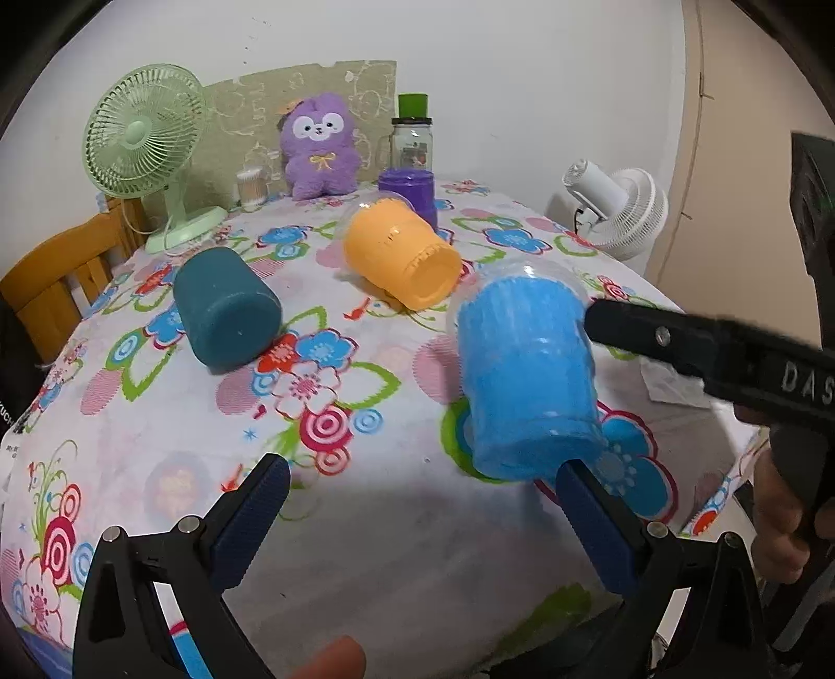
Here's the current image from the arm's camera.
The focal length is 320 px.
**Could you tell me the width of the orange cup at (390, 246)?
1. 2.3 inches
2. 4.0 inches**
1

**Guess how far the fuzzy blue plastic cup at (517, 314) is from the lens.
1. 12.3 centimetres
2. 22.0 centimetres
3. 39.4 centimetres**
1

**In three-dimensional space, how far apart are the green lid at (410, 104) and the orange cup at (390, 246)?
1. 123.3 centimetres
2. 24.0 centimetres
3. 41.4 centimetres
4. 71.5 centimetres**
3

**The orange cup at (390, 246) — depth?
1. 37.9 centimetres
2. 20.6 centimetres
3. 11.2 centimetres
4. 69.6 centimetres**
2

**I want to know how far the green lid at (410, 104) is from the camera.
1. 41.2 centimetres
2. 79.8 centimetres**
1

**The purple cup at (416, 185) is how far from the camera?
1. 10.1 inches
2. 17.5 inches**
1

